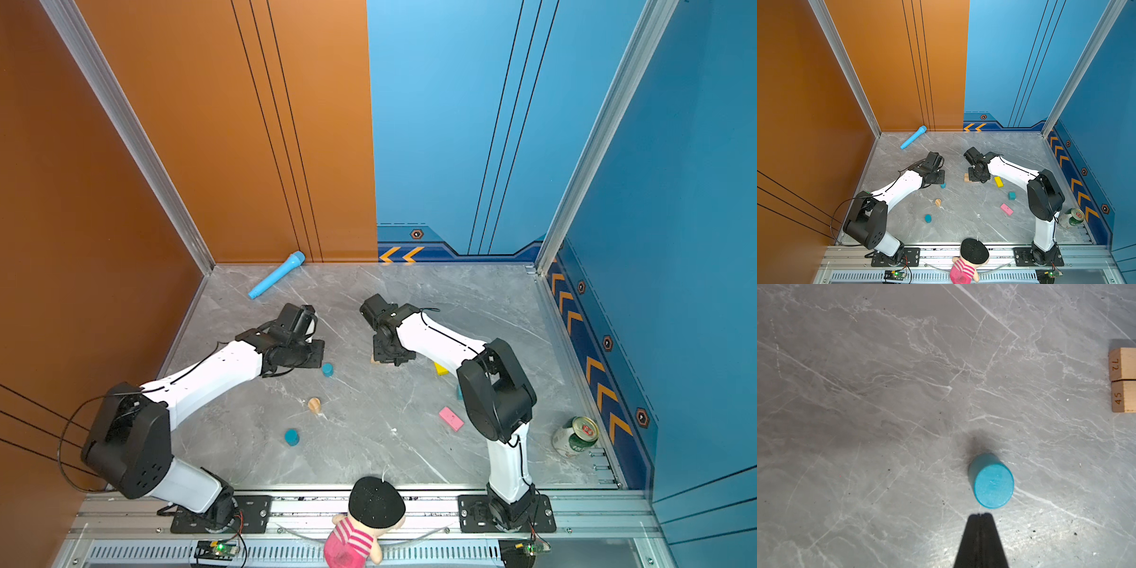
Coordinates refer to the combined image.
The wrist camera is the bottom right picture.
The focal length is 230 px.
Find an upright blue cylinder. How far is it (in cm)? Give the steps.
Position in the image: (993, 482)
Edges: (972, 487), (1012, 473)
Apparent span = √((1012 − 972)² + (487 − 473)²) = 42 px
Physical span ≈ 2.8 cm
Distance = focal length × physical span / apparent span = 230 × 2.8 / 42 = 15.3 cm
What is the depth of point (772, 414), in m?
0.16
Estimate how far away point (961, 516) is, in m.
0.18
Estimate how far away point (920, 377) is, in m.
0.18
